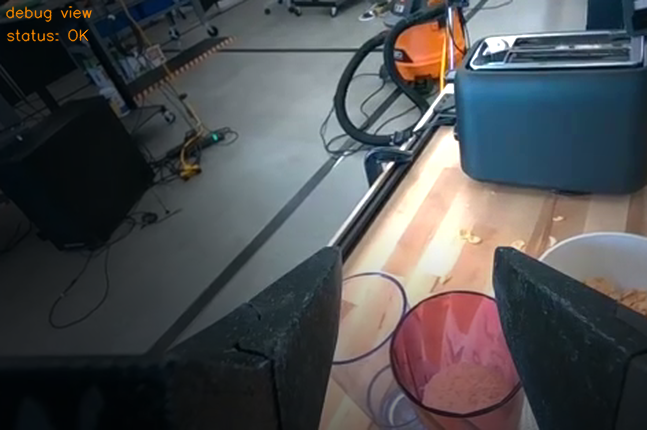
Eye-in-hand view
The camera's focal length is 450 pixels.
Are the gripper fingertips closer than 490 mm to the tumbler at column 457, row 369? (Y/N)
Y.
